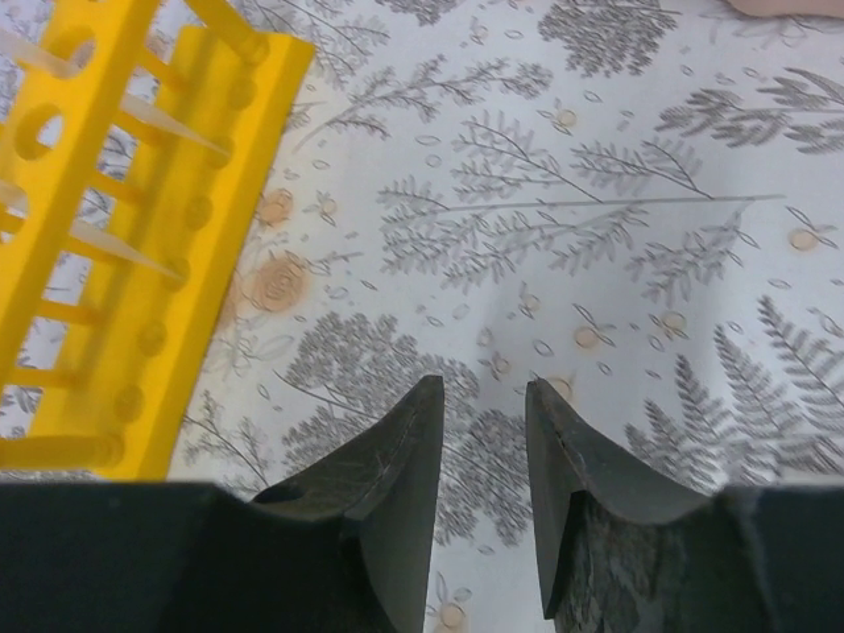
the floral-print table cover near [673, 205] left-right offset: 7.5 centimeters right
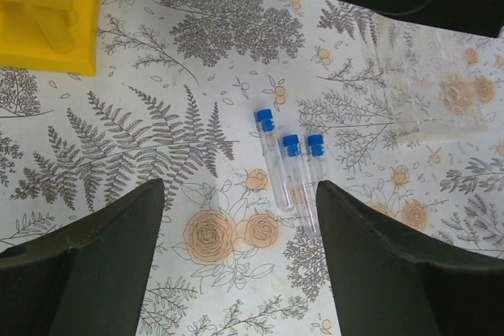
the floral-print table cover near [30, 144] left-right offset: 14.8 centimeters left
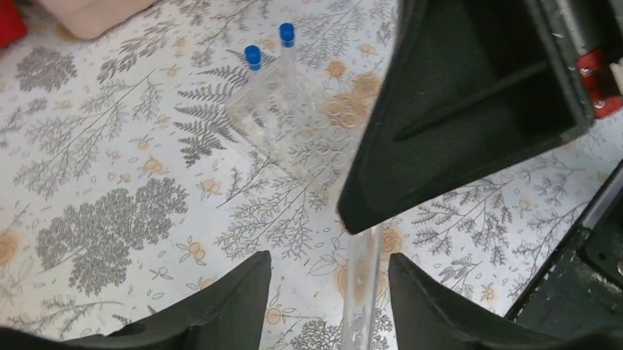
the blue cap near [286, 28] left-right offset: 3.8 centimeters left
